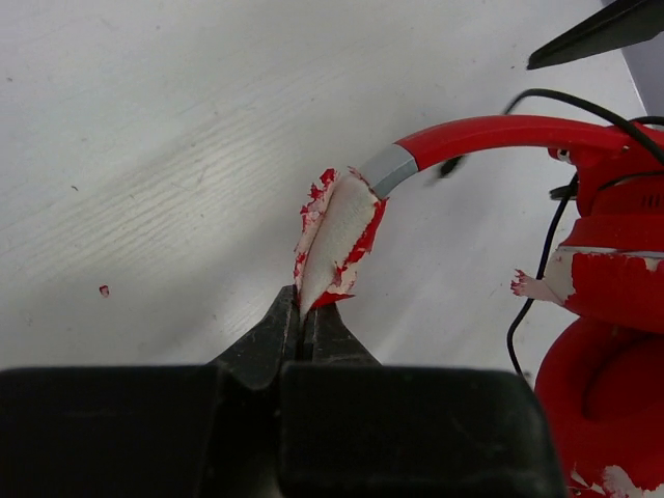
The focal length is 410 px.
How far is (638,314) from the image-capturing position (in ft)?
0.412

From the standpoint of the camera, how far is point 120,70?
0.711ft

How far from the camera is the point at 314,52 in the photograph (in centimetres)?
27.4

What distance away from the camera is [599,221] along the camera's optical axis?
135mm

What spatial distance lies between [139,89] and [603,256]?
9.05 inches

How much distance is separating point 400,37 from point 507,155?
141 millimetres

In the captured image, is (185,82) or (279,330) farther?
(185,82)

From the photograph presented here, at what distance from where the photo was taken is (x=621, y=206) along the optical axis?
0.440ft

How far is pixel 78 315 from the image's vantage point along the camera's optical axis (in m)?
0.202

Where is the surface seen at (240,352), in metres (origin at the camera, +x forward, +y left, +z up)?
(0.087, 0.018, -0.021)

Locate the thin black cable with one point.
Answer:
[545,251]

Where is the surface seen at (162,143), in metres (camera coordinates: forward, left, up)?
(0.225, 0.090, 0.061)

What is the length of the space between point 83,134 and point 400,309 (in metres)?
0.226

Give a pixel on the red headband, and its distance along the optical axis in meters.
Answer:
[498,136], 0.121 meters

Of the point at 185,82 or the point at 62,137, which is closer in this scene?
the point at 62,137

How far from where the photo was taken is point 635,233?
0.126 metres

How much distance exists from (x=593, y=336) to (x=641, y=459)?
0.045 metres

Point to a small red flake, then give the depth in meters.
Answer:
(105, 292), 0.209 meters

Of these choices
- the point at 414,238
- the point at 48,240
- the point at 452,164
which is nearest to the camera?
the point at 48,240

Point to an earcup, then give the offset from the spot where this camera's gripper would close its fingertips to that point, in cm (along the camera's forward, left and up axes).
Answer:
[612, 385], offset (0.0, -11.3, -3.3)

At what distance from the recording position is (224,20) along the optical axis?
0.805 feet
